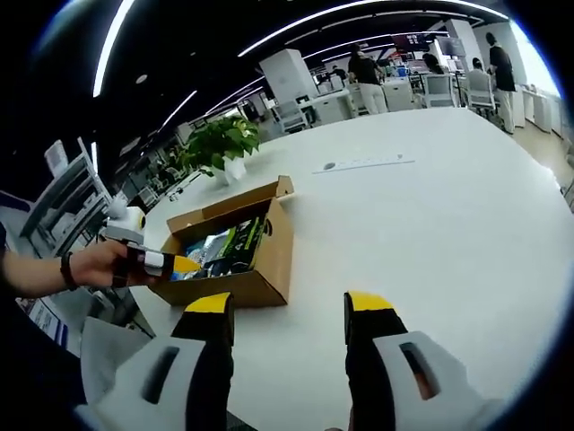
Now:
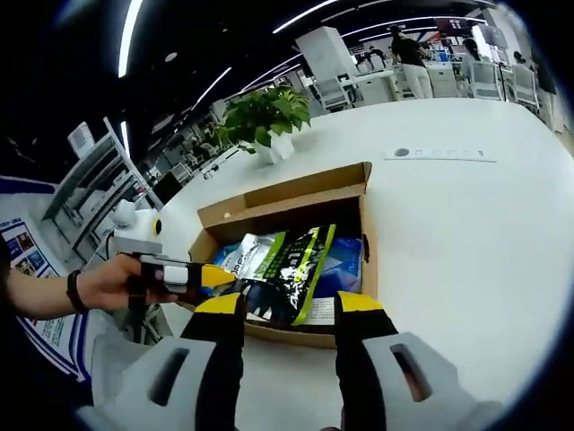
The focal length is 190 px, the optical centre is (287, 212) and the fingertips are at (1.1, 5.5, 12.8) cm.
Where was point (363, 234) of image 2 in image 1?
[267, 219]
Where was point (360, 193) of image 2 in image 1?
[273, 197]
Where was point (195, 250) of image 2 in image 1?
[165, 249]
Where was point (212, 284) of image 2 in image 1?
[182, 270]
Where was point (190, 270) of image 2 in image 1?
[165, 257]
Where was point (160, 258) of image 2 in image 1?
[142, 246]
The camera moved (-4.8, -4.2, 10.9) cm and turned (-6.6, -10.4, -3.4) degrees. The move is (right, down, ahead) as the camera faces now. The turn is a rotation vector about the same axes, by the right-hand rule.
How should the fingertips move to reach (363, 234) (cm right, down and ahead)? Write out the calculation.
In image 1: (267, 219)
Lens distortion: too large to triangulate
Depth by eye ≈ 16.1 cm
Right of the camera ≈ 6.9 cm
Down from the camera ≈ 2.0 cm
Offset = (right, down, depth) − fingertips = (6.9, 2.0, 16.1) − (1.1, 5.5, 12.8) = (5.8, -3.5, 3.3) cm
Between the fingers? no
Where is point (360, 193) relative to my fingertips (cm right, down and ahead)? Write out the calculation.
In image 1: (273, 197)
Lens distortion: too large to triangulate
Depth by eye ≈ 20.6 cm
Right of the camera ≈ 8.4 cm
Down from the camera ≈ -2.2 cm
Offset = (right, down, depth) − fingertips = (8.4, -2.2, 20.6) − (1.1, 5.5, 12.8) = (7.3, -7.7, 7.8) cm
Between the fingers? no
